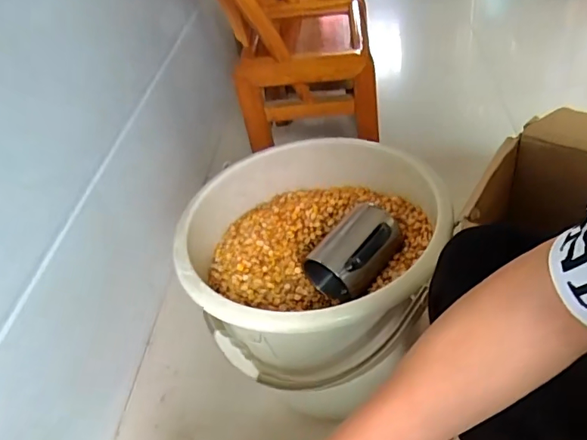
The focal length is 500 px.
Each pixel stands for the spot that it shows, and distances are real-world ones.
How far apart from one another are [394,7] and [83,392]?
6.427ft

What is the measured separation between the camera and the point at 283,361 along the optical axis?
0.630 meters

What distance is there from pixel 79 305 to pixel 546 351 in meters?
0.704

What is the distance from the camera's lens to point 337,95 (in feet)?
3.295

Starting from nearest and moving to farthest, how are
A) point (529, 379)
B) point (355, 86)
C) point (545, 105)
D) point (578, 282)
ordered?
point (578, 282)
point (529, 379)
point (355, 86)
point (545, 105)

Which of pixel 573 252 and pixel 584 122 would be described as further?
pixel 584 122

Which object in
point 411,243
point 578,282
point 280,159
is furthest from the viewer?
point 280,159

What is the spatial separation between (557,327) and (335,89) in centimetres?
77.4

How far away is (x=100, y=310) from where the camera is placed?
84.4 centimetres

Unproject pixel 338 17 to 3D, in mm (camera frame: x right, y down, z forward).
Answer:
(111, -465, 1188)

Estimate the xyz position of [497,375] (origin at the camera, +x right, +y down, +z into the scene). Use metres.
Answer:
(0.130, 0.098, 0.300)

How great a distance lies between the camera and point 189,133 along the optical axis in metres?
1.251

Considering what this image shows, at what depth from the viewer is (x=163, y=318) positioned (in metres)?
0.969

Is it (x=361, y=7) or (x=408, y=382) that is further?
(x=361, y=7)

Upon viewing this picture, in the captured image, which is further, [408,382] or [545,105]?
[545,105]

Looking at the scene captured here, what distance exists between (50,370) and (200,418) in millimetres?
237

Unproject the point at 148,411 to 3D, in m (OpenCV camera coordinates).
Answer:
(-0.229, 0.311, 0.828)

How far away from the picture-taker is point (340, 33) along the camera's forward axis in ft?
4.089

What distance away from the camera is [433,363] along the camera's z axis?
309 mm

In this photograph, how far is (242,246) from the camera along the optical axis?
0.691m

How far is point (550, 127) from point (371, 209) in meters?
0.282

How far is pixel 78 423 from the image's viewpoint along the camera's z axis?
2.461 ft

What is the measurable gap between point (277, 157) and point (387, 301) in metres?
0.312
